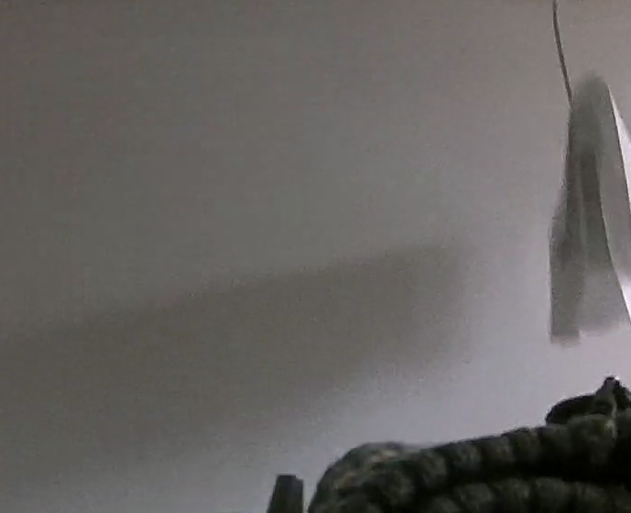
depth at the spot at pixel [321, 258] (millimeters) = 826
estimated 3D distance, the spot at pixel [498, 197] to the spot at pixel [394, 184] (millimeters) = 140
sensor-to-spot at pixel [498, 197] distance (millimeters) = 864
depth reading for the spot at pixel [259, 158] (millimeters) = 836
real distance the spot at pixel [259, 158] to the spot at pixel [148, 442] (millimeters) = 369
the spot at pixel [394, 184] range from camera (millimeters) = 850
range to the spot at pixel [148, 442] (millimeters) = 776
